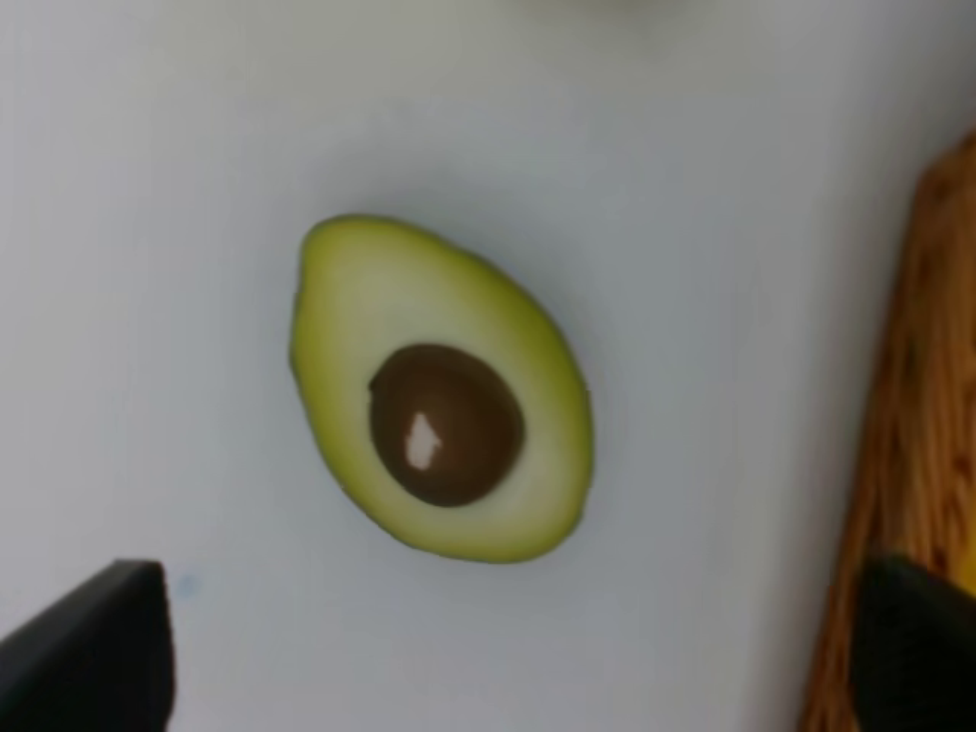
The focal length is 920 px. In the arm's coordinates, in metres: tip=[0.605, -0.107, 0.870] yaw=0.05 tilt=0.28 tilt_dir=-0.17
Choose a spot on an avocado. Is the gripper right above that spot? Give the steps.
Avocado: pixel (443, 388)
Going straight down, the gripper lands at: (393, 330)
Error right in the picture ≈ 0.008 m
Error up in the picture ≈ -0.010 m
Picture right, in the arm's axes = (cos(yaw), sin(yaw)) = (cos(0.05), sin(0.05)) = (0.999, 0.050)
Picture up, in the arm's axes = (-sin(yaw), cos(yaw)) = (-0.050, 0.999)
Move = error right × picture right + error up × picture up = 0.008 × (0.999, 0.050) + (-0.010) × (-0.050, 0.999) = (0.008, -0.010) m
New position = tip + move = (0.605, -0.107) + (0.008, -0.010) = (0.613, -0.117) m
Distance to move = √(0.008² + (-0.010)²) = 0.013 m
Lined up (within 0.02 m)? 0.013 < 0.02, so yes
